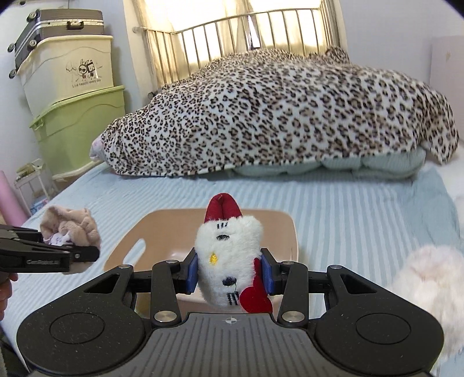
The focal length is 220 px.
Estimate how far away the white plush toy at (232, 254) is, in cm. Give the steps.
Actual size ≈ 3.6 cm
Edge pixels: (198, 259), (260, 251)
Size in pixels = √((260 − 198)² + (259 − 251)²) = 63 px
Depth = focal length × actual size ÷ size in pixels = 220 × 3.6 ÷ 63 = 12.6 cm
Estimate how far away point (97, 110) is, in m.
1.12
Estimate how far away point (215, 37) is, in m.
1.56
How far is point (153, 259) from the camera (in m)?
0.43
